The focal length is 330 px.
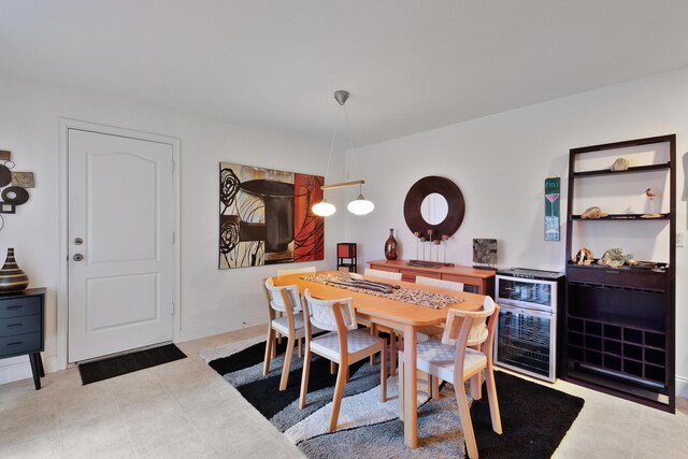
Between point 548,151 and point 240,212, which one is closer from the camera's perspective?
point 548,151

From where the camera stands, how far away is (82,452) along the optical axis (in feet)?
6.03

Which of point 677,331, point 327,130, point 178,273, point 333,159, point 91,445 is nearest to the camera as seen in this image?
point 91,445

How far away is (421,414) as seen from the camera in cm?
218

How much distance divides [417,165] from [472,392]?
2743 millimetres

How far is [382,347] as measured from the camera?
90.7 inches

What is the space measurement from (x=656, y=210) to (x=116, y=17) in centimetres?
392

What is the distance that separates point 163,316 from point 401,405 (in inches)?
102

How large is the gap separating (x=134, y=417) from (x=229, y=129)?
115 inches

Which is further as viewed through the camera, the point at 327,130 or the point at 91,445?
the point at 327,130

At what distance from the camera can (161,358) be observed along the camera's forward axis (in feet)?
10.1

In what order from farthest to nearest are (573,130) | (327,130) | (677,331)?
(327,130) > (573,130) > (677,331)

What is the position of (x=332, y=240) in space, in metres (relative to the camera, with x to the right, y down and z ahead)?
(-0.17, 0.16, 4.92)

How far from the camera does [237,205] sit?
3889mm

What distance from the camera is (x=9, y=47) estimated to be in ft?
7.25

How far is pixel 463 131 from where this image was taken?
12.2ft

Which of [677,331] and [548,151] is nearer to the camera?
[677,331]

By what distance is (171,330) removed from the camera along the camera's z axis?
137 inches

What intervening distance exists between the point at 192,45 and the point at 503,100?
266 centimetres

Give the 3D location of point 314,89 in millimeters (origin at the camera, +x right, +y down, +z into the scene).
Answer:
(-259, -1222, 2881)

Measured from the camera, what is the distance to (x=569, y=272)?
8.81 ft

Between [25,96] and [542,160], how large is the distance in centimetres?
453

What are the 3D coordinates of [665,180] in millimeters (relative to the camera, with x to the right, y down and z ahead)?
(2457, -377, 2514)
